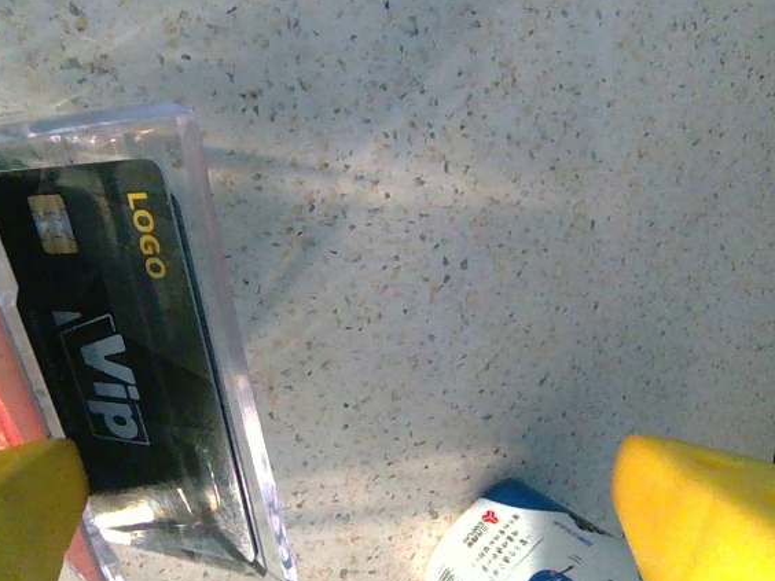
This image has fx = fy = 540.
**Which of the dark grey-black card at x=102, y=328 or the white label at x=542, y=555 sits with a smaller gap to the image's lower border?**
the white label

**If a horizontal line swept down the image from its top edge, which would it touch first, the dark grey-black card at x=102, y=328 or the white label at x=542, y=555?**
the dark grey-black card

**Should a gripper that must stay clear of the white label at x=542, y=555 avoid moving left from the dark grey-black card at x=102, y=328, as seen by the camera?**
no

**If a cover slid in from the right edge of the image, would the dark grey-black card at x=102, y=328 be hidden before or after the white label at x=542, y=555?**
after

